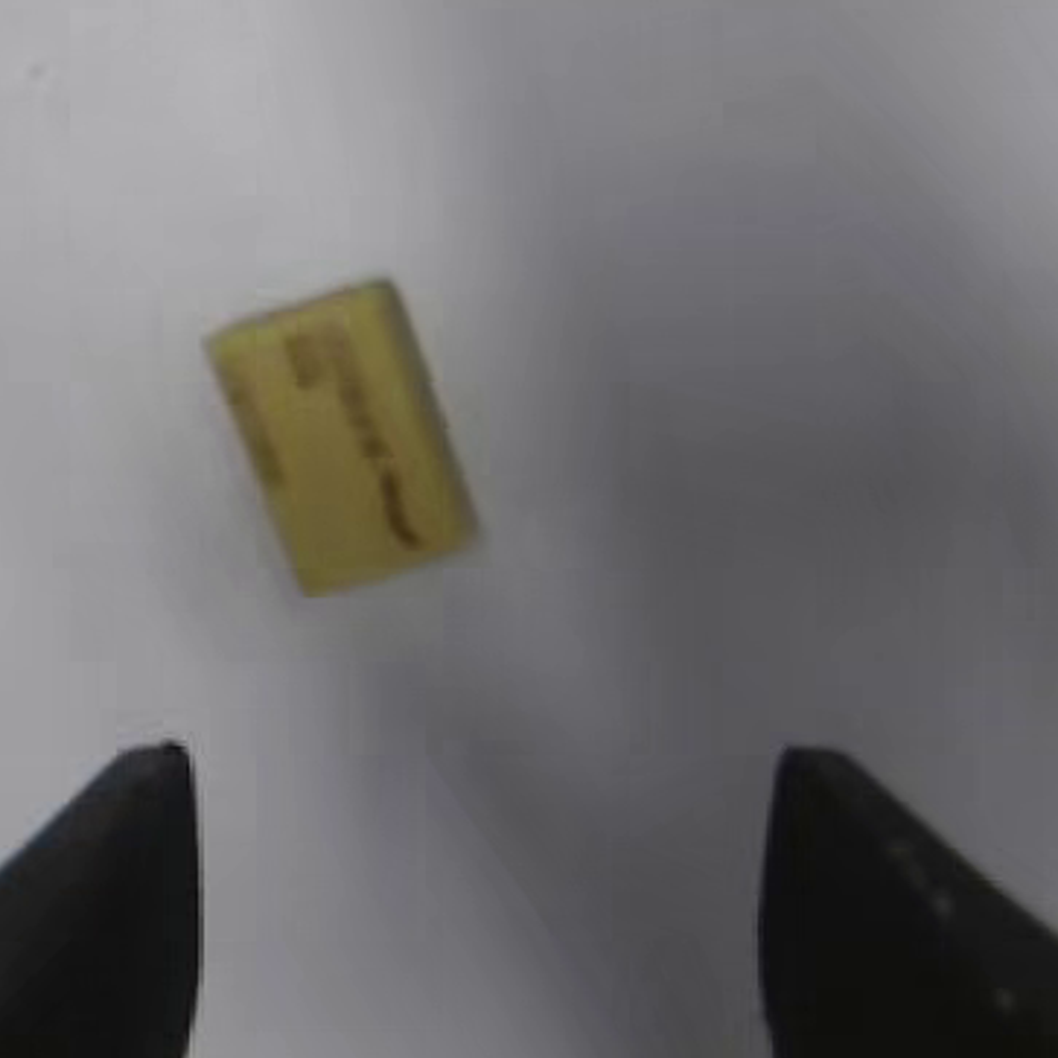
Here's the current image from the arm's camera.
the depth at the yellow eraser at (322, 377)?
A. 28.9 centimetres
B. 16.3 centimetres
B
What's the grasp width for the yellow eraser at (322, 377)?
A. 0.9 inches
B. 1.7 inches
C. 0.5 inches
A
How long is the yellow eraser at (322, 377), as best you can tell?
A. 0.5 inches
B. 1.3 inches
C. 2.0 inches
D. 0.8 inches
B
